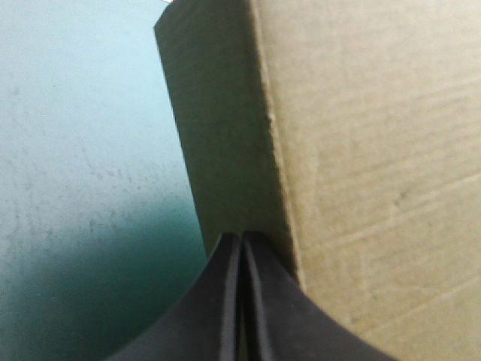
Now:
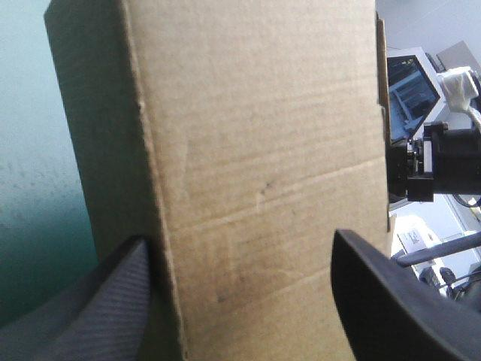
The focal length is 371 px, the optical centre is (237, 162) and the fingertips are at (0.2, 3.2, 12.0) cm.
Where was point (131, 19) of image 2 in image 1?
[261, 25]
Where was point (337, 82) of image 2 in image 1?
[480, 71]
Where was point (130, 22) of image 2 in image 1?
[260, 29]
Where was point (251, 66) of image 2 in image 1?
[386, 63]
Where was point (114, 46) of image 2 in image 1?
[241, 56]
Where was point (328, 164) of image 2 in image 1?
[468, 166]
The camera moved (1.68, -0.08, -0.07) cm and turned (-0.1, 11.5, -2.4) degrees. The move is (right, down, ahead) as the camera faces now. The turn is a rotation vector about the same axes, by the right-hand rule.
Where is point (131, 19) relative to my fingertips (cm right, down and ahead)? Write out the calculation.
Match in image 1: (261, 25)
Lens distortion: small
With the camera's turn undone = (261, 25) rotated by (0.1, -11.5, 2.4) degrees = (192, 23)
Shift in x = 192 - 131 = 61 px
Pixels from centre = 192 - 237 = -45 px
Depth = (focal length * move right - pixels from centre * move ahead) / shift = (371 * 1.68 - (-45) * (-0.07)) / 61 = (623.28 - 3.15) / 61 = 620.13 / 61 = 10.2 cm
Right of the camera = (x - centre x) * depth / focal length = (131 - 237) * 10.2 / 371 = -2.9 cm
Down from the camera = (y - centre y) * depth / focal length = (19 - 162) * 10.2 / 371 = -3.9 cm
From the fingertips = (right, down, depth) - fingertips = (-2.9, -3.9, 10.2) - (0.2, 3.2, 12.0) = (-3.1, -7.1, -1.8) cm
Is that point where the fingertips would close? no
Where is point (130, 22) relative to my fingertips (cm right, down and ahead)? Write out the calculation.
Match in image 1: (260, 29)
Lens distortion: small
With the camera's turn undone = (260, 29) rotated by (0.1, -11.5, 2.4) degrees = (191, 27)
Shift in x = 191 - 130 = 61 px
Pixels from centre = 191 - 237 = -46 px
Depth = (focal length * move right - pixels from centre * move ahead) / shift = (371 * 1.68 - (-46) * (-0.07)) / 61 = (623.28 - 3.22) / 61 = 620.06 / 61 = 10.2 cm
Right of the camera = (x - centre x) * depth / focal length = (130 - 237) * 10.2 / 371 = -2.9 cm
Down from the camera = (y - centre y) * depth / focal length = (22 - 162) * 10.2 / 371 = -3.8 cm
From the fingertips = (right, down, depth) - fingertips = (-2.9, -3.8, 10.2) - (0.2, 3.2, 12.0) = (-3.1, -7.0, -1.8) cm
Is that point where the fingertips would close? no
